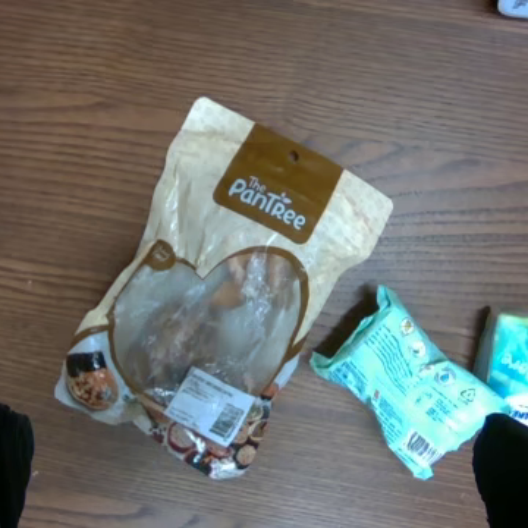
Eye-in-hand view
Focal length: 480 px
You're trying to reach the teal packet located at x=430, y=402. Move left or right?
right
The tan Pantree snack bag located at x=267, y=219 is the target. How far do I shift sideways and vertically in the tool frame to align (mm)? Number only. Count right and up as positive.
+13, -36
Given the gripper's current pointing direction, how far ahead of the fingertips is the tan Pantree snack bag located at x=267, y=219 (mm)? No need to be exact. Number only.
217
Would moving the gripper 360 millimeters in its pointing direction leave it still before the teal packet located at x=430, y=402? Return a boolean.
false
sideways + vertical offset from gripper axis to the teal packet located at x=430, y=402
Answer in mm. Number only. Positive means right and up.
+120, -145
